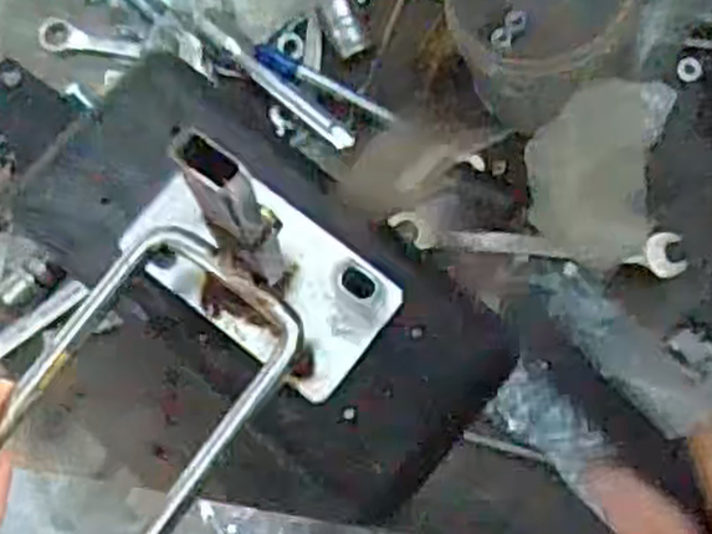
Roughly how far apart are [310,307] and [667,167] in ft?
0.894

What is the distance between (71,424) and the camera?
0.505m

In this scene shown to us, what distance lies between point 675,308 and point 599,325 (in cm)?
5.3

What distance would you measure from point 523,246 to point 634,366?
0.090 meters

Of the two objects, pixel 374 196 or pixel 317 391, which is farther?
pixel 374 196

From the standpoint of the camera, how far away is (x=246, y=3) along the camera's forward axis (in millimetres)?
543

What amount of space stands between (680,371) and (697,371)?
1.0cm

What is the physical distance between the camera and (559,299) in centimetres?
50.7

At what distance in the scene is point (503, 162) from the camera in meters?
0.534

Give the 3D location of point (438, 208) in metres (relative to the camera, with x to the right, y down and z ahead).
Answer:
(0.048, -0.035, 0.528)

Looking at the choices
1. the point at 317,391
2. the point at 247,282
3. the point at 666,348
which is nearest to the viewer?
the point at 247,282

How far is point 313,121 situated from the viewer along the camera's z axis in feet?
1.707

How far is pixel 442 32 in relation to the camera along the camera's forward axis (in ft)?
1.808

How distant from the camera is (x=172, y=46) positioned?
0.527m

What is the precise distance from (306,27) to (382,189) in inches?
4.41

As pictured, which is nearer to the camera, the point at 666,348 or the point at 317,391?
the point at 317,391

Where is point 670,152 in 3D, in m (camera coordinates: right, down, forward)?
(0.190, -0.069, 0.546)

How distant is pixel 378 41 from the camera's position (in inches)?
21.83

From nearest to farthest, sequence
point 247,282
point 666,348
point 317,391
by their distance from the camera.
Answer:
point 247,282 → point 317,391 → point 666,348

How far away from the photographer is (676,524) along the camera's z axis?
26.5 centimetres

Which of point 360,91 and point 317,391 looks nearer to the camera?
point 317,391

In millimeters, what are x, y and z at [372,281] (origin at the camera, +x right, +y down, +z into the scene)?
(7, 6, 393)

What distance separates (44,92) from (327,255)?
240 millimetres
